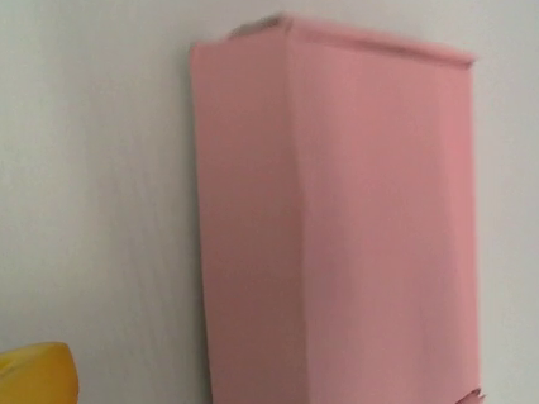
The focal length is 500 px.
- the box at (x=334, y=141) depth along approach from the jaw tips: 7.2 cm
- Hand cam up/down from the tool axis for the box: up
